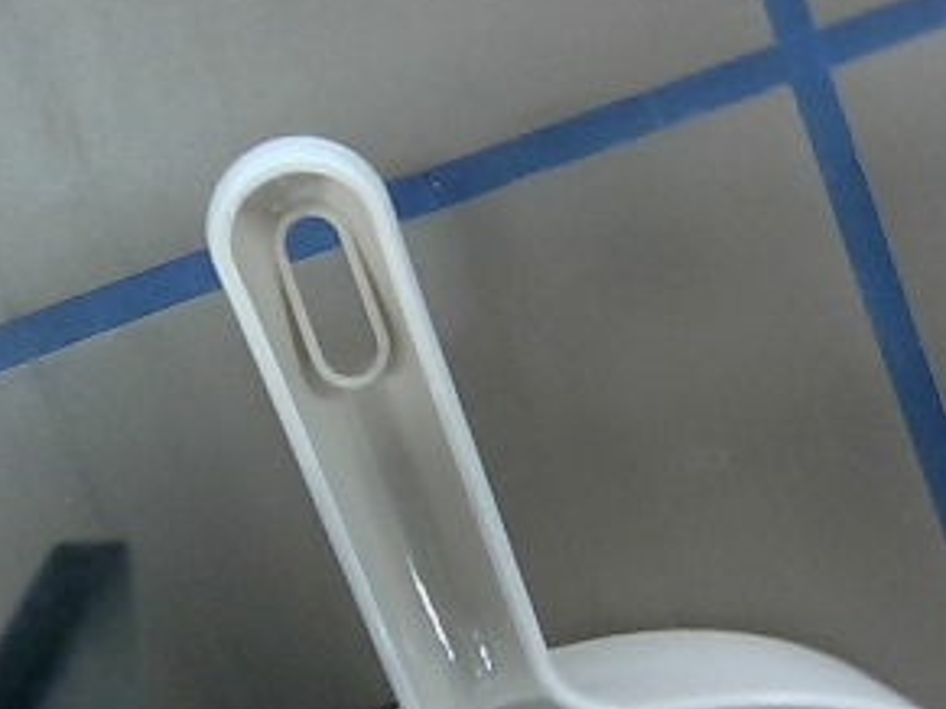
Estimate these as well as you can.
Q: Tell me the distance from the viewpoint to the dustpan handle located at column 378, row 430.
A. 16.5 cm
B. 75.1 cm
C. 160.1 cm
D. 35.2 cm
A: D. 35.2 cm
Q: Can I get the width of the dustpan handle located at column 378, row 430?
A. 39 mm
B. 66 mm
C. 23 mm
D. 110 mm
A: A. 39 mm
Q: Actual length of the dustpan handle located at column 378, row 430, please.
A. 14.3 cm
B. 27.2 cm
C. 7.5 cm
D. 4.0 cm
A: A. 14.3 cm
